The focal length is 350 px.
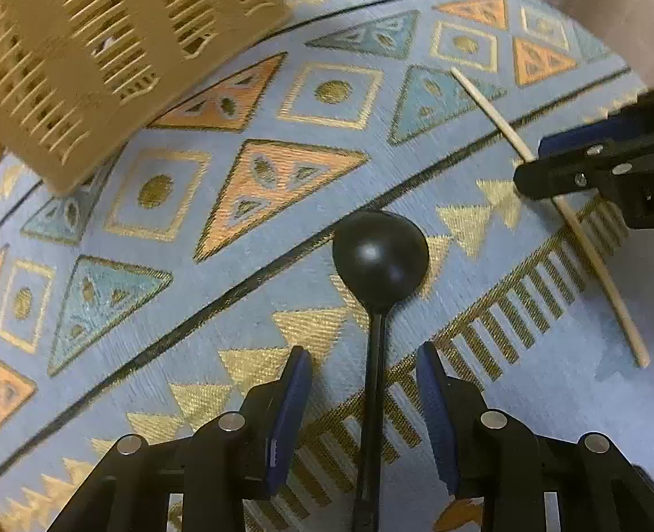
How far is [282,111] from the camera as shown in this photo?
165 mm

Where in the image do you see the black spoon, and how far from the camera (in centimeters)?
[375, 302], 13.2 centimeters

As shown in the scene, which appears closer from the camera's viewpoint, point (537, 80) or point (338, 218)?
point (338, 218)

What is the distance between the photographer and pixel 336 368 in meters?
0.13

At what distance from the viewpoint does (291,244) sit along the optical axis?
0.475 ft

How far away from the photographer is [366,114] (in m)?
0.16

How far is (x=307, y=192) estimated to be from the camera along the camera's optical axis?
15.1 cm

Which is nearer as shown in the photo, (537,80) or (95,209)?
(95,209)

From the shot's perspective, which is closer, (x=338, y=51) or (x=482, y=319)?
(x=482, y=319)

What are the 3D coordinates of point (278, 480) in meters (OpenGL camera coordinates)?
(-0.013, -0.051, -0.073)

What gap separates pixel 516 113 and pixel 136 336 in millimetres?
227

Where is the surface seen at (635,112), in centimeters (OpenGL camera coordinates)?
(13.8, 7.2, -10.1)

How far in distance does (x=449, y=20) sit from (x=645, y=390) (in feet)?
0.87

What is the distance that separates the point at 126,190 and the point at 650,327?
11.38 inches

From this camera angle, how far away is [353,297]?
0.453 ft

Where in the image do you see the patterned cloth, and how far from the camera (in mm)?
(276, 211), 149 mm

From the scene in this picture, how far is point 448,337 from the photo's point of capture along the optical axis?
133mm

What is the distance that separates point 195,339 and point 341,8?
22.2cm

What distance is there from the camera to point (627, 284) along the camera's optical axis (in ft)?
0.45
